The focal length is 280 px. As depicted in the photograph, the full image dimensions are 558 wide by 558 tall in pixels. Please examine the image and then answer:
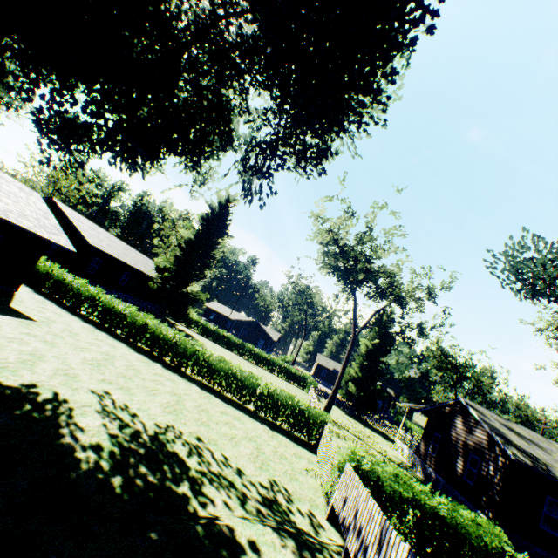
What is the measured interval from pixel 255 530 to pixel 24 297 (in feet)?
58.4

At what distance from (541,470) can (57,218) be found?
39661 mm

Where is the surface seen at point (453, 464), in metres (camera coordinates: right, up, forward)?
(11.84, -12.54, 18.89)

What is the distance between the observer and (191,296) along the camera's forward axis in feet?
126

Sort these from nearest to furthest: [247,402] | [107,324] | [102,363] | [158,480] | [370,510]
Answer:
[370,510] → [158,480] → [102,363] → [247,402] → [107,324]

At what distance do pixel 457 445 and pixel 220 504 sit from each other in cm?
1950

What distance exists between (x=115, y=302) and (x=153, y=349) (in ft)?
15.1

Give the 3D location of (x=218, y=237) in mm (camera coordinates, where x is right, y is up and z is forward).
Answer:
(-8681, 5933, 39969)

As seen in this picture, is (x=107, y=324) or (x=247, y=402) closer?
(x=247, y=402)

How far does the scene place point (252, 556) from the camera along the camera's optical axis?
5.36 m

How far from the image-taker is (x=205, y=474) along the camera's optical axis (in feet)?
26.1

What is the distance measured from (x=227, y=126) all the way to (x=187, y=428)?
16.4 metres

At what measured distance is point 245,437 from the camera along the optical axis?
1213 centimetres

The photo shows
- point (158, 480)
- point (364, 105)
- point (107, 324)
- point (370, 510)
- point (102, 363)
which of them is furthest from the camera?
point (107, 324)

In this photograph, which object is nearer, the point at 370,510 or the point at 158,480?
the point at 370,510

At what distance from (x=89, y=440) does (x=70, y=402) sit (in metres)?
1.87

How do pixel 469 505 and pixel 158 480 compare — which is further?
pixel 469 505

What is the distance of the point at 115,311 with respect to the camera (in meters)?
18.6

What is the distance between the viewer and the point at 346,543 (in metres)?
6.60

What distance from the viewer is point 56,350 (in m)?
11.2

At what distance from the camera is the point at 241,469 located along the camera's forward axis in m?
9.25

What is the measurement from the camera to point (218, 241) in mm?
37938

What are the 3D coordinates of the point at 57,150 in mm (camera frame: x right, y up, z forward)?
(-8924, 5193, 11266)
